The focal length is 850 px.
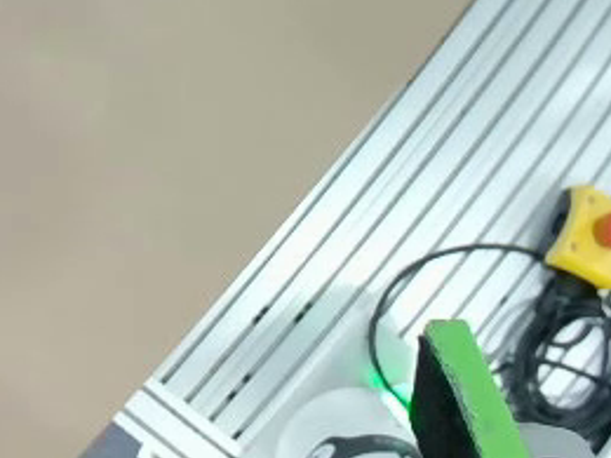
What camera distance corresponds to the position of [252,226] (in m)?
0.668

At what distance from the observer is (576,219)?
78.0 centimetres

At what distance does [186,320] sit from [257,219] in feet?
0.319

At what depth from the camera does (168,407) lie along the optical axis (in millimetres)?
815

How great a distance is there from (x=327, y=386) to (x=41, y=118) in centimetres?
37.9

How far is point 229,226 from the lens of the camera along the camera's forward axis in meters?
0.666

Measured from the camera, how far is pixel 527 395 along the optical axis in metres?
0.819

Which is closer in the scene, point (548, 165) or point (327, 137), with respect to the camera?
point (327, 137)

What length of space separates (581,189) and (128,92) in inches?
17.14

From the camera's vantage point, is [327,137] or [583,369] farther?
[583,369]

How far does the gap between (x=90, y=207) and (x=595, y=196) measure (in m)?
0.461

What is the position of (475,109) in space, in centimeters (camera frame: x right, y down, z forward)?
(16.8, -11.3, 81.9)

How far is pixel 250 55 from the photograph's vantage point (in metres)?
0.657

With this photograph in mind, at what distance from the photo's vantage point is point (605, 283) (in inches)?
30.91

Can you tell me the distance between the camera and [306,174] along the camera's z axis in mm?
669

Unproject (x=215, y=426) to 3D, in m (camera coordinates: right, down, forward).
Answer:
(-0.084, 0.195, 0.821)

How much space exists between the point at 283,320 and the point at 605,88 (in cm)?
39.9

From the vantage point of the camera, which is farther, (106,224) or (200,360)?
(200,360)

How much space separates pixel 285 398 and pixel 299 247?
14.8 centimetres

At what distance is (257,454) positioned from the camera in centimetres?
82.4

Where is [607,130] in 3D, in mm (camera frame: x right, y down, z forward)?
(312, -93, 837)
